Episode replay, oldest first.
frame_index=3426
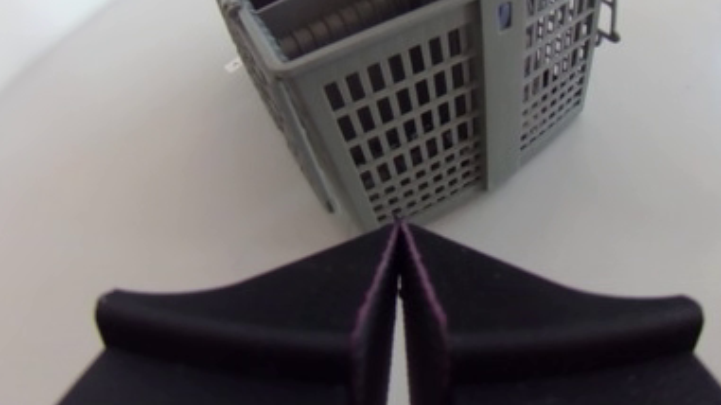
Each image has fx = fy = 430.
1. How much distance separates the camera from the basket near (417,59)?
13.8 cm.
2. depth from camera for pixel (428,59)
13.7 cm.
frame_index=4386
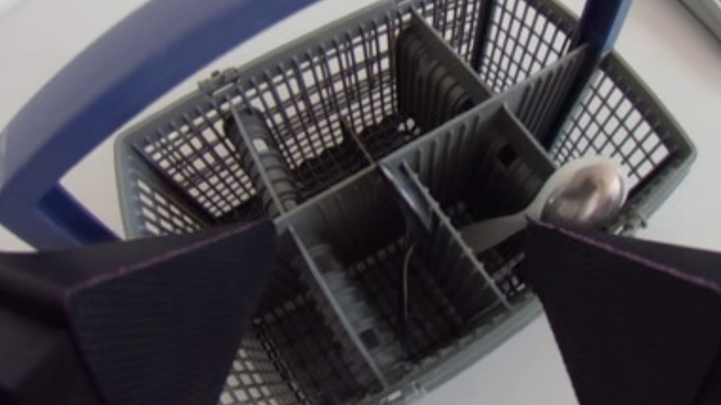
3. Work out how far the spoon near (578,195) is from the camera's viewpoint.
14.0 cm.
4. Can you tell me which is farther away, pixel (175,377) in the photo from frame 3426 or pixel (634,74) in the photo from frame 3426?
Pixel (634,74) in the photo from frame 3426.
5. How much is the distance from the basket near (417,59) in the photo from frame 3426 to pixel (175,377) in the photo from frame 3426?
12.4 cm.
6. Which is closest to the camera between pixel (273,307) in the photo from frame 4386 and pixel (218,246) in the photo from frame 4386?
Pixel (218,246) in the photo from frame 4386.
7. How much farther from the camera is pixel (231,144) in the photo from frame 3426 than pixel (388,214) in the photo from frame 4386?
6.5 cm.
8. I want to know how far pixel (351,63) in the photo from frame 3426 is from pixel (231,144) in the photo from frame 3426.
17.2 cm.
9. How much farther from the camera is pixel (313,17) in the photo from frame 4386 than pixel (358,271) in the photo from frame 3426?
27.0 cm.
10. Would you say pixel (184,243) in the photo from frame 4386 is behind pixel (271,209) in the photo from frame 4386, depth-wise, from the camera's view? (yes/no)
No.
